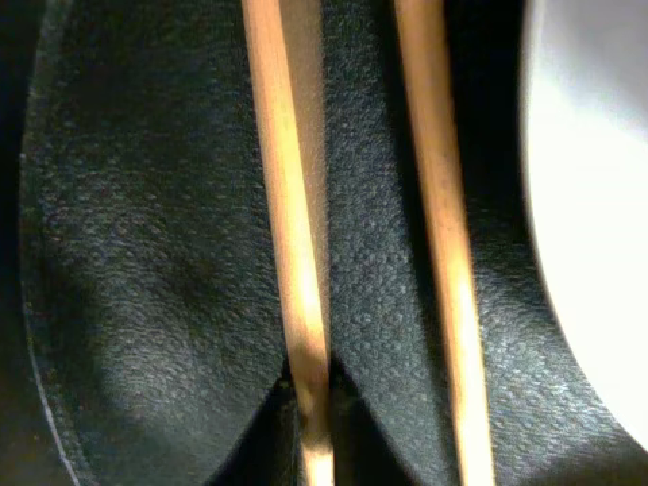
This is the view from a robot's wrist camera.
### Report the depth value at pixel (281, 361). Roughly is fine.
9cm.

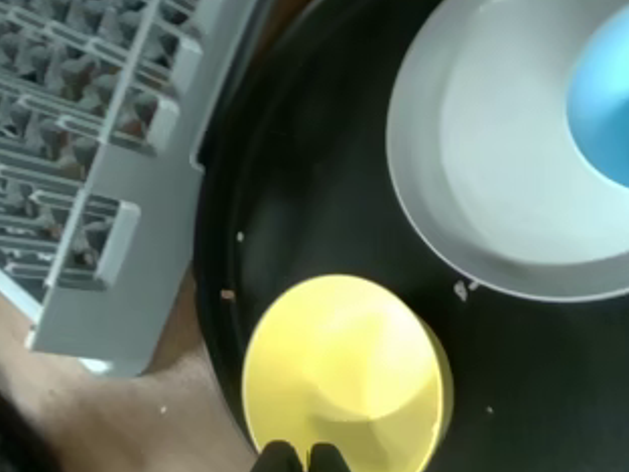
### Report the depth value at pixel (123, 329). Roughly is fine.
46cm.

